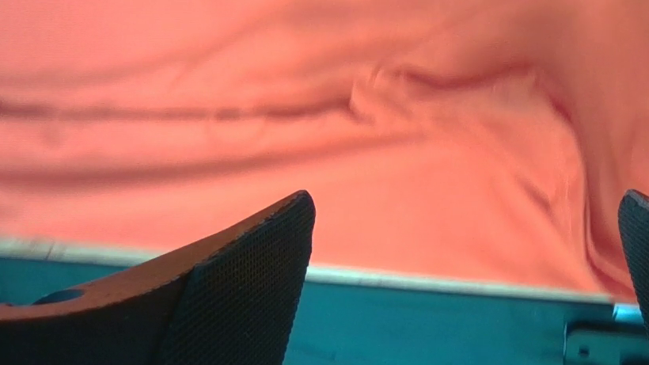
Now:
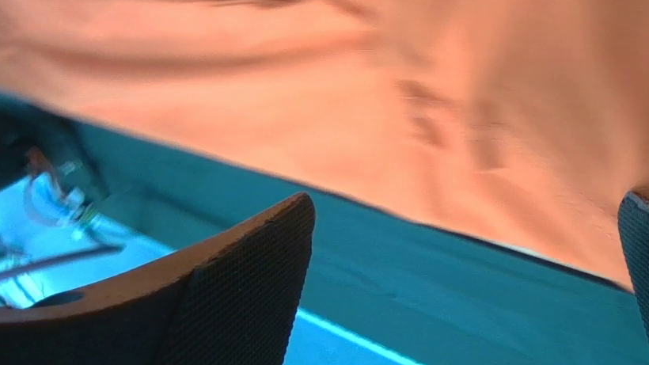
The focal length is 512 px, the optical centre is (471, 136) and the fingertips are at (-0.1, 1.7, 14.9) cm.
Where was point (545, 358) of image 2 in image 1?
out of view
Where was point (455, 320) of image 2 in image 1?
[389, 362]
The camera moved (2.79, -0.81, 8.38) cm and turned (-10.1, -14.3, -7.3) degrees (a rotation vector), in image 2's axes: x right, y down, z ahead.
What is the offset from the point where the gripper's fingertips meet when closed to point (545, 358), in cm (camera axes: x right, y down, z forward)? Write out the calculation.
Match in image 1: out of view, so can't triangulate
Estimated depth ≈ 24.2 cm
Right of the camera = (x - centre x) * depth / focal length = (545 - 471) * 24.2 / 512 = 3.5 cm
Down from the camera = (y - centre y) * depth / focal length = (358 - 136) * 24.2 / 512 = 10.5 cm
Offset = (right, down, depth) - fingertips = (3.5, 10.5, 24.2) - (-0.1, 1.7, 14.9) = (3.6, 8.8, 9.3) cm
Between the fingers? no
